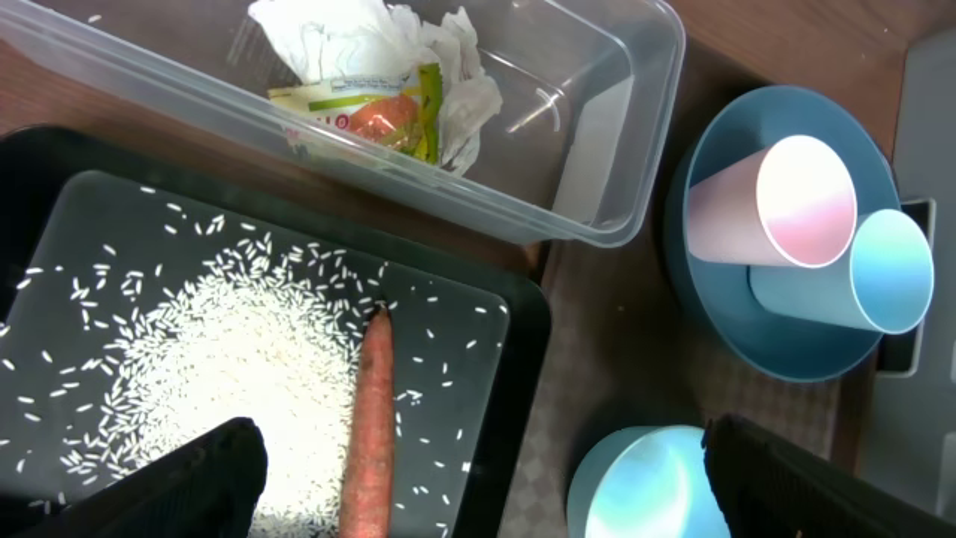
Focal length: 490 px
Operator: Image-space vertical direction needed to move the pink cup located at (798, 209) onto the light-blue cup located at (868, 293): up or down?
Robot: Down.
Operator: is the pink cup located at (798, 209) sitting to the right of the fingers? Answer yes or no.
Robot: Yes.
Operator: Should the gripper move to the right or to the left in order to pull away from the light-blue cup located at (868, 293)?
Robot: Left.
